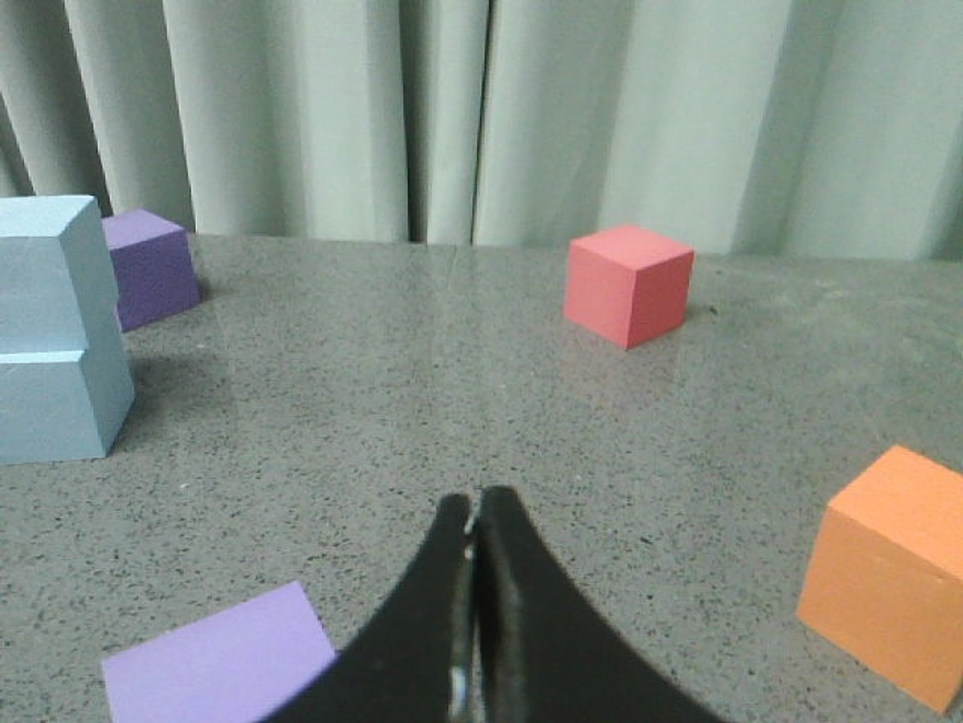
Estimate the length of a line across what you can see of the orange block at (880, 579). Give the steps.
Real size ≈ 8.3 cm
Opposite edges: (880, 458), (880, 674)
Size in pixels = 674 − 458 = 216 px
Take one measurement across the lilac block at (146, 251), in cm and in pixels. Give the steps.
Real size ≈ 8.3 cm
Opposite edges: (137, 210), (161, 317)
Size in pixels = √((161 − 137)² + (317 − 210)²) = 110 px
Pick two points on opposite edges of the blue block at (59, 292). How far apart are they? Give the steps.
Real size ≈ 8.0 cm
Opposite edges: (59, 196), (59, 350)
Size in pixels = 350 − 196 = 154 px
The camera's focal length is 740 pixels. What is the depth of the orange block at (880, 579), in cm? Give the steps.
Distance = focal length × real size / size in pixels = 740 × 8.3 / 216 = 28.4 cm
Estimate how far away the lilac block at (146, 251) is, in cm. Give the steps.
Distance = focal length × real size / size in pixels = 740 × 8.3 / 110 = 55.8 cm
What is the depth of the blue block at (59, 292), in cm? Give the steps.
Distance = focal length × real size / size in pixels = 740 × 8.0 / 154 = 38.4 cm
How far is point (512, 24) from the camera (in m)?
0.571
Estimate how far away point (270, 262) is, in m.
0.626
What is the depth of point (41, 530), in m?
0.352
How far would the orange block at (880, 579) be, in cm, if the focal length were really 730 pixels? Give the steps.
Distance = focal length × real size / size in pixels = 730 × 8.3 / 216 = 28.1 cm
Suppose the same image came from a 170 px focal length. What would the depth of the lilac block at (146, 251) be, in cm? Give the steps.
Distance = focal length × real size / size in pixels = 170 × 8.3 / 110 = 12.8 cm
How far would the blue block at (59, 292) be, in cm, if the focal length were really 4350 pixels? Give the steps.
Distance = focal length × real size / size in pixels = 4350 × 8.0 / 154 = 226.0 cm
